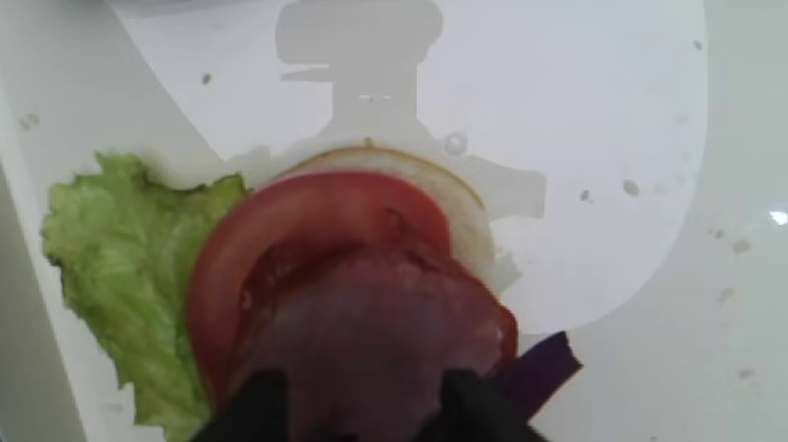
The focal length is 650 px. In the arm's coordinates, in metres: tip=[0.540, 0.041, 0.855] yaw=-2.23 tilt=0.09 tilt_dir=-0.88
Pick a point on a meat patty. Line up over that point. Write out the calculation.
Meat patty: pixel (387, 330)
Spot straight below the gripper: (363, 373)
Gap right in the image ≈ 0.005 m
Gap up in the image ≈ 0.009 m
Image right, in the arm's axes = (cos(yaw), sin(yaw)) = (cos(-2.23), sin(-2.23)) = (-0.612, -0.790)
Image up, in the arm's axes = (-sin(yaw), cos(yaw)) = (0.790, -0.612)
Move = gap right · image right + gap up · image up = 0.005 · (-0.612, -0.790) + 0.009 · (0.790, -0.612) = (0.004, -0.009) m
Target = tip + move = (0.540, 0.041) + (0.004, -0.009) = (0.544, 0.032) m
Distance to move = √(0.004² + (-0.009)²) = 0.010 m
Lined up already (within 0.02 m)? 0.010 < 0.02, so yes
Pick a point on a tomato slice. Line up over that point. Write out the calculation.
Tomato slice: pixel (252, 244)
Spot straight below the gripper: (363, 373)
Gap right in the image ≈ -0.023 m
Gap up in the image ≈ 0.026 m
Image right, in the arm's axes = (cos(yaw), sin(yaw)) = (cos(-2.23), sin(-2.23)) = (-0.612, -0.790)
Image up, in the arm's axes = (-sin(yaw), cos(yaw)) = (0.790, -0.612)
Move = gap right · image right + gap up · image up = -0.023 · (-0.612, -0.790) + 0.026 · (0.790, -0.612) = (0.035, 0.002) m
Target = tip + move = (0.540, 0.041) + (0.035, 0.002) = (0.575, 0.043) m
Distance to move = √(0.035² + 0.002²) = 0.035 m
Lined up already (within 0.02 m)? 0.035 ≥ 0.02, so no
